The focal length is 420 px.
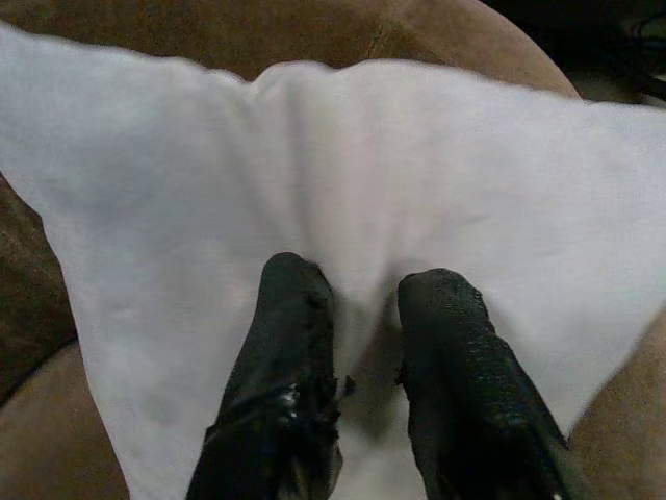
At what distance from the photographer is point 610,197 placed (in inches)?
4.30

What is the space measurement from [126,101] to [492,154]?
0.315 feet

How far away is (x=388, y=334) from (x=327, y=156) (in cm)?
4.6

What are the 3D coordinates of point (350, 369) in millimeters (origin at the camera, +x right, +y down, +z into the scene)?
(4, 28, 96)

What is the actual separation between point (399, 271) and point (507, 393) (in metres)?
0.044

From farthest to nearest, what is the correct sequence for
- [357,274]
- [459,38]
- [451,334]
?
1. [459,38]
2. [357,274]
3. [451,334]

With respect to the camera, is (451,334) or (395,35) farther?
(395,35)

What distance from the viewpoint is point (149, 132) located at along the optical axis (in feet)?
0.347

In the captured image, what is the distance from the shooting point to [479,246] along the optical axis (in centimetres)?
10.4

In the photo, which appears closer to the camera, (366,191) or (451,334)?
(451,334)

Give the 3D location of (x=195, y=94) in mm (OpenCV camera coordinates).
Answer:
(-35, -39, 108)

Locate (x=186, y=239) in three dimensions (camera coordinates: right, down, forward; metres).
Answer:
(-0.037, -0.002, 0.107)

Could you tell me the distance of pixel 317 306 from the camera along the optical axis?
75mm

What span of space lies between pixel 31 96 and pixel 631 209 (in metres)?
0.162

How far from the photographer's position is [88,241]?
0.363 feet

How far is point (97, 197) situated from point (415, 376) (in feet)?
0.296

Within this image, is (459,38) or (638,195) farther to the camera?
(459,38)

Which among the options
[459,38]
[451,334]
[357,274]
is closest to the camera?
[451,334]

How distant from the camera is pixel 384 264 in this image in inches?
3.90

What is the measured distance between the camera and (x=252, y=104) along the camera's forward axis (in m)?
0.110

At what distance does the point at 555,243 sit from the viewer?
0.343 feet

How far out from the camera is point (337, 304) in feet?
0.318

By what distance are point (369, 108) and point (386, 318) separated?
0.179 feet
